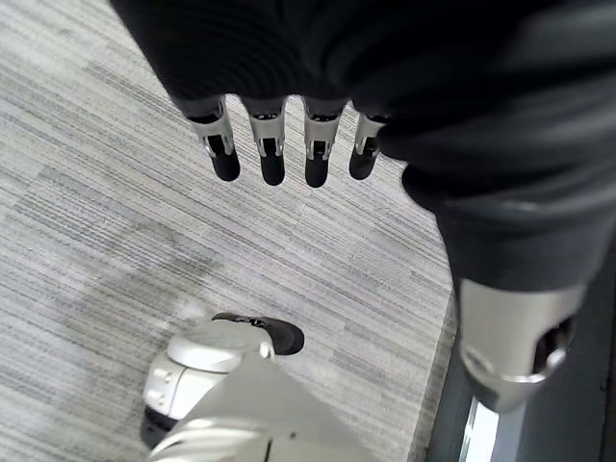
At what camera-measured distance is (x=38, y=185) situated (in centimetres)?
54.0

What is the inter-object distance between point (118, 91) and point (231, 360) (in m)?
0.644

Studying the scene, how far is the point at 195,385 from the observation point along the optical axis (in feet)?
0.787

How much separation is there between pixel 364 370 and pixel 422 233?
1.209 ft

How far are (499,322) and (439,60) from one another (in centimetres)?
5.3

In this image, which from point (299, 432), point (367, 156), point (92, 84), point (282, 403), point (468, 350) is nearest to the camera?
point (468, 350)

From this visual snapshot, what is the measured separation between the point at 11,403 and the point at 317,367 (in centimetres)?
51.1

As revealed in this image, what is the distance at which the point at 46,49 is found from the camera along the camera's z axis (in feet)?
1.937

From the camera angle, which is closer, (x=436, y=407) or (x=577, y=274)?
(x=577, y=274)

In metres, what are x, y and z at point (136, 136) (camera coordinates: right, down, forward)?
(-0.359, -0.226, 0.608)

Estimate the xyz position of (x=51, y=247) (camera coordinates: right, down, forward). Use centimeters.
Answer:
(-46.0, 0.0, 52.6)

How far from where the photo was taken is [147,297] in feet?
1.825

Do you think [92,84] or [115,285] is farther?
[92,84]

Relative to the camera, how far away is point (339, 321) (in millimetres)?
660

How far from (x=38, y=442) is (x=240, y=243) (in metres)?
0.454

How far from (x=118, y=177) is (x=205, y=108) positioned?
23.34 inches

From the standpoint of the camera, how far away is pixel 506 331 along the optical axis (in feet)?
0.211

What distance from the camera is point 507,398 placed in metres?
0.075

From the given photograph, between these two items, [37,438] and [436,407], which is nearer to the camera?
[37,438]

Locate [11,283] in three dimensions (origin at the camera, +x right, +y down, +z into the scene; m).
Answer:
(-0.507, 0.059, 0.499)

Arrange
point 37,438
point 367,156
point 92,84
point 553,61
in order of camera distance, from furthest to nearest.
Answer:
point 92,84
point 37,438
point 367,156
point 553,61

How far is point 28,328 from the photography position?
0.494 m

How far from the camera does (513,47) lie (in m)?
0.036
